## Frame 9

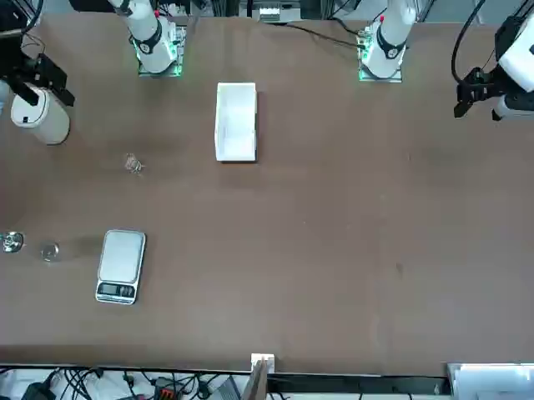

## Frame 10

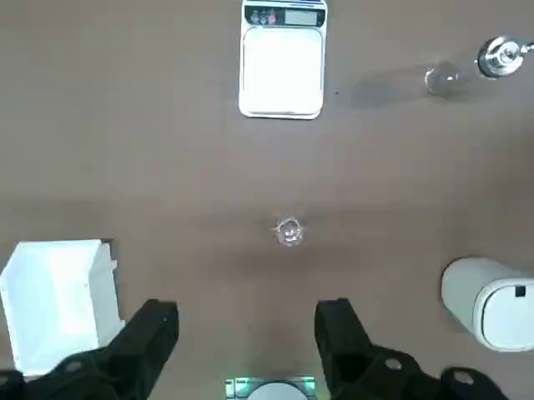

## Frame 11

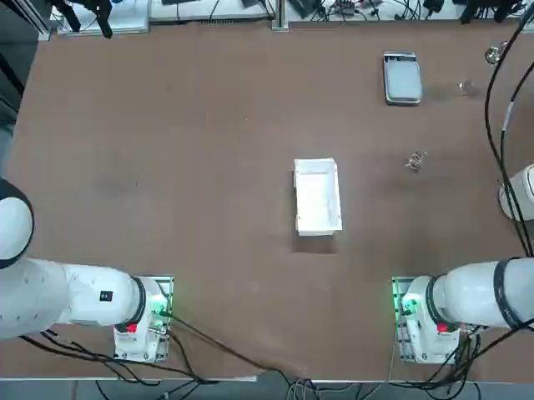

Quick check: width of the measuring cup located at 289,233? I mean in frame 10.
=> 0.053 metres
